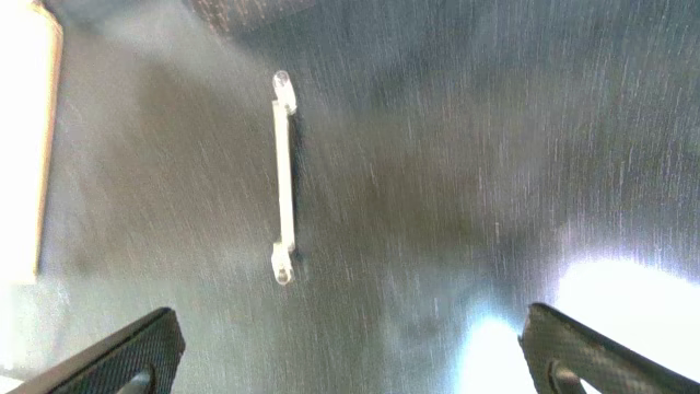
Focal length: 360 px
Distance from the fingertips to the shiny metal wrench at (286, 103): 315 mm.
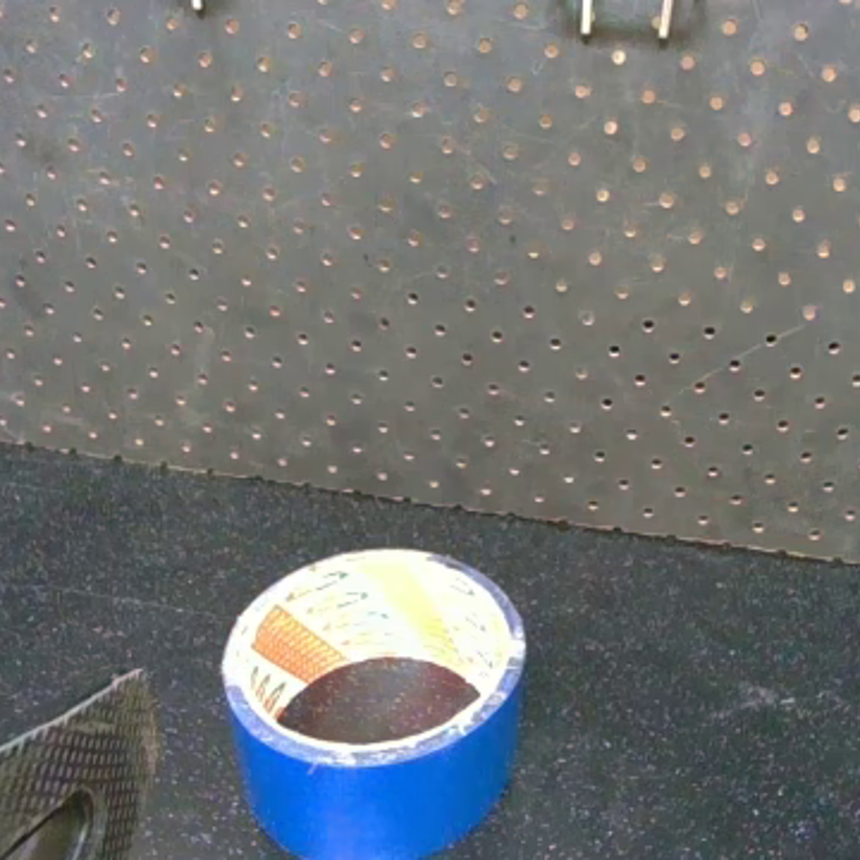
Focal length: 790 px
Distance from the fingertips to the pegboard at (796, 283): 251 mm.
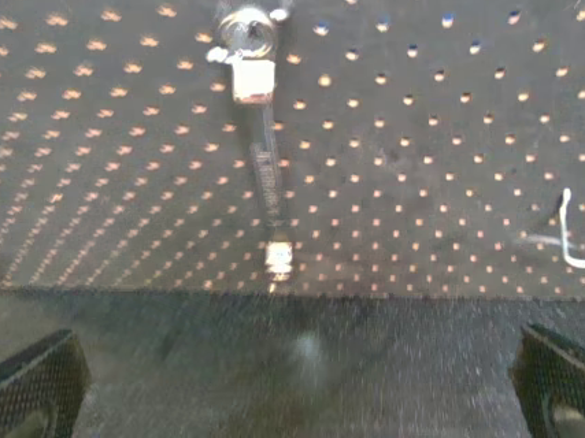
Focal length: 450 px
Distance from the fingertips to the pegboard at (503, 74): 164 mm.
